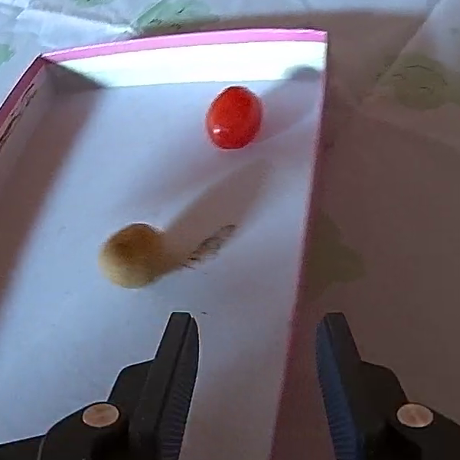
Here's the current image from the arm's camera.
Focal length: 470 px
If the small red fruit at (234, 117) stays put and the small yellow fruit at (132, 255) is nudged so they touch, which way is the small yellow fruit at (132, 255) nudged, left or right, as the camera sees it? Right
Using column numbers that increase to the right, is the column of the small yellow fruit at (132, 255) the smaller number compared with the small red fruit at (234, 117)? Yes
